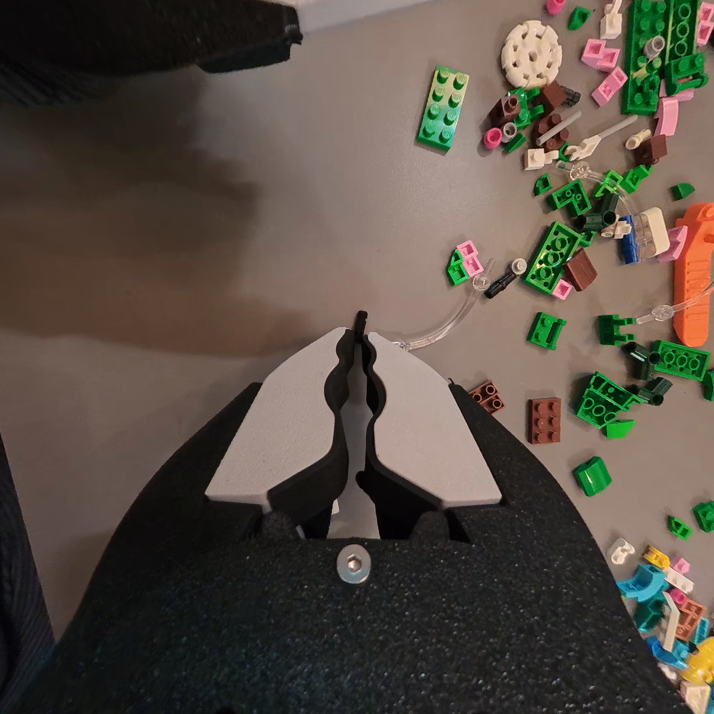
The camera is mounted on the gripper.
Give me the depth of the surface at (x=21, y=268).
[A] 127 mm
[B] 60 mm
A
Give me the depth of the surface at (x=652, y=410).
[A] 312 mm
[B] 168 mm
B
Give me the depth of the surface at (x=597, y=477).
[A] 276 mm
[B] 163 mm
B
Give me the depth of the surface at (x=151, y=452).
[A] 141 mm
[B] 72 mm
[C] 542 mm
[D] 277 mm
A
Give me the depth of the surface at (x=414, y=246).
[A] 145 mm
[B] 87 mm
A
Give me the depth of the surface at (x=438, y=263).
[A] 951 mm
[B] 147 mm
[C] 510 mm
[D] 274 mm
B
